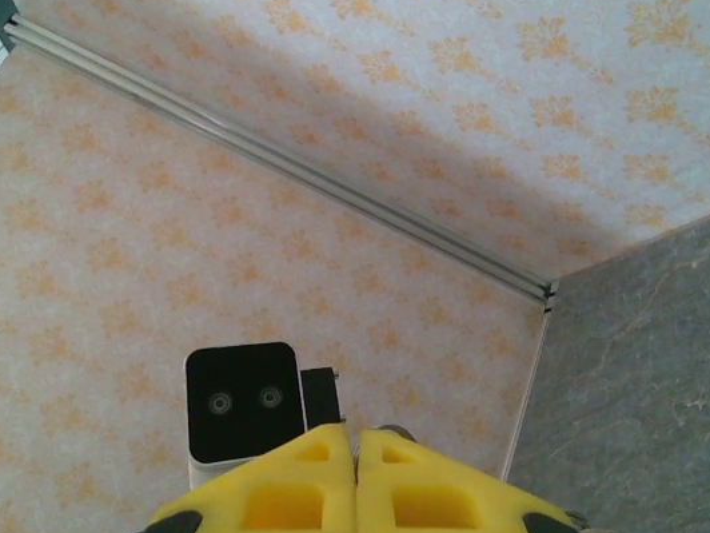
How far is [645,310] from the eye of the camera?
24.08 inches

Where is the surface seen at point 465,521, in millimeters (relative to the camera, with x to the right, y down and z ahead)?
(15, 35, 71)

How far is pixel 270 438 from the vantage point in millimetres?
188

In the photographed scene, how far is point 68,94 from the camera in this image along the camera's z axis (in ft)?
2.63

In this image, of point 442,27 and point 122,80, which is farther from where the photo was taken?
point 122,80

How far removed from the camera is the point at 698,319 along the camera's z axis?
0.53m

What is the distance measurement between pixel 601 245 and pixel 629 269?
0.07 m

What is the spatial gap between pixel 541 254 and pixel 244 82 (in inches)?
20.49

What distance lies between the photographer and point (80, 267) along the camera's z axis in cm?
74.8

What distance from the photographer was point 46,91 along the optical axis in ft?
2.61

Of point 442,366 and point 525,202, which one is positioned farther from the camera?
point 442,366

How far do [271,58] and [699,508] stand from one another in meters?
0.65

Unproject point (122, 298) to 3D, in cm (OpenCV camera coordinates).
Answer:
(-33.5, 4.6, 75.2)

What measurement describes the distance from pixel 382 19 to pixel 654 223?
417 mm

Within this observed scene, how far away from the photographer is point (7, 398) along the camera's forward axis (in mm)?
687

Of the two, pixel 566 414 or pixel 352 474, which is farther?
pixel 566 414

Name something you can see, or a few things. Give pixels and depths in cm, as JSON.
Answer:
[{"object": "metal rail", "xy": [331, 187], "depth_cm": 85.2}]

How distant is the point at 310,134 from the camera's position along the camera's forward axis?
781 millimetres
